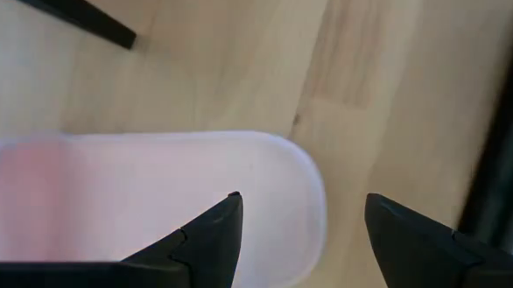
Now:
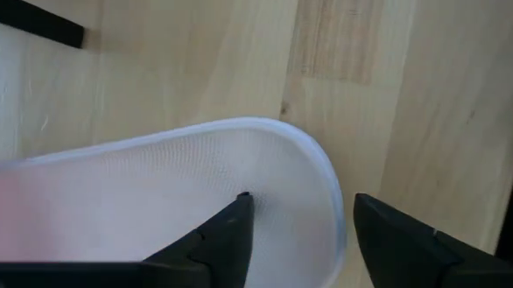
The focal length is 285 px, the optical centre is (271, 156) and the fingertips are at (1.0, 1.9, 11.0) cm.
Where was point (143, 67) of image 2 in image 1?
[180, 73]
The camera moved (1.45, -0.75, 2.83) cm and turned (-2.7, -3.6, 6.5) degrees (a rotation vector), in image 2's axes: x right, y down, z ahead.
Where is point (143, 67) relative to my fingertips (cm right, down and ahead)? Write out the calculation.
Match in image 1: (180, 73)
Lens distortion: small
Without the rotation = (180, 73) rotated by (2.7, 3.6, -6.5) degrees = (189, 70)
Parallax in x = 189 − 143 = 46 px
Pixels from centre = 189 − 271 = -82 px
Depth = (focal length × move right − pixels from centre × move ahead) / parallax = (285 × 1.45 − (-82) × 2.83) / 46 = (413.25 − (-232.06)) / 46 = 645.31 / 46 = 14.0 cm
Right of the camera = (x − centre x) × depth / focal length = (143 − 271) × 14.0 / 285 = -6.3 cm
Down from the camera = (y − centre y) × depth / focal length = (67 − 156) × 14.0 / 285 = -4.4 cm
From the fingertips = (right, down, depth) − fingertips = (-6.3, -4.4, 14.0) − (1.0, 1.9, 11.0) = (-7.3, -6.3, 3.0) cm
Between the fingers? no
